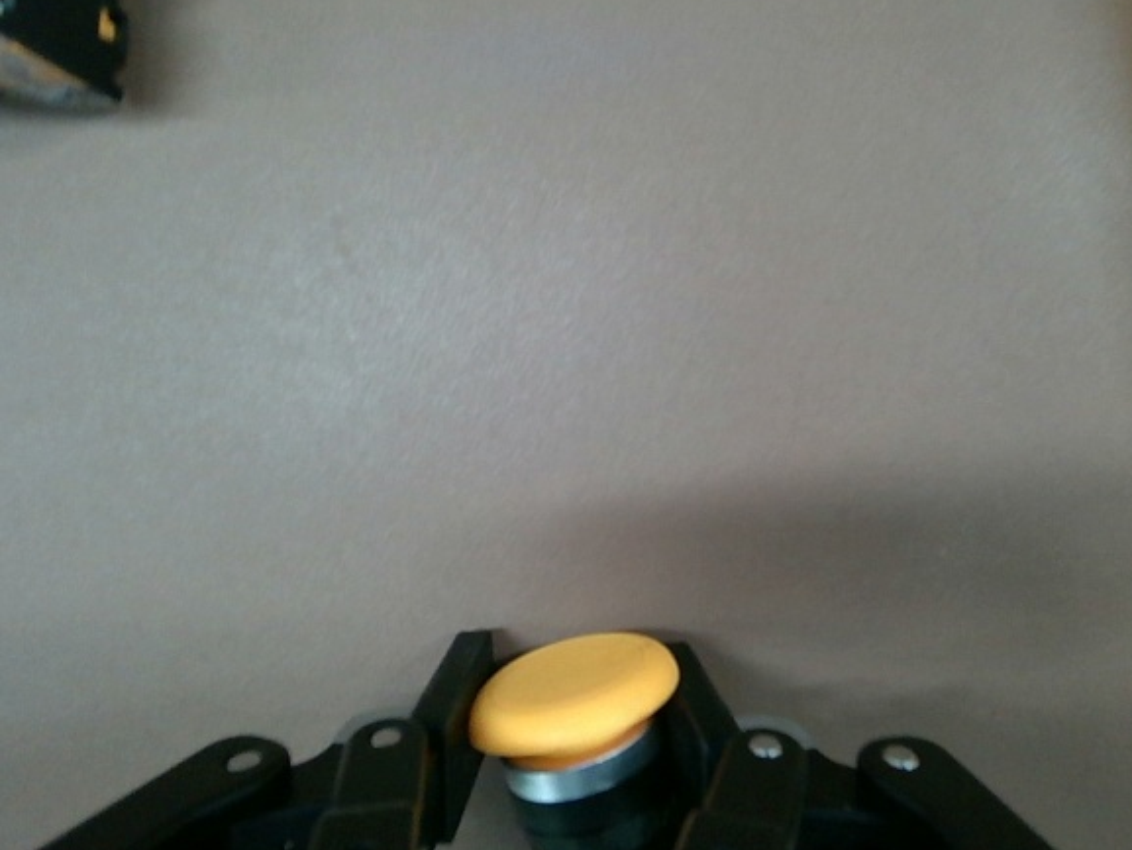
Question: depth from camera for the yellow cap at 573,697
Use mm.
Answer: 127 mm

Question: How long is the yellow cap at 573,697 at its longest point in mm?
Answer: 38 mm

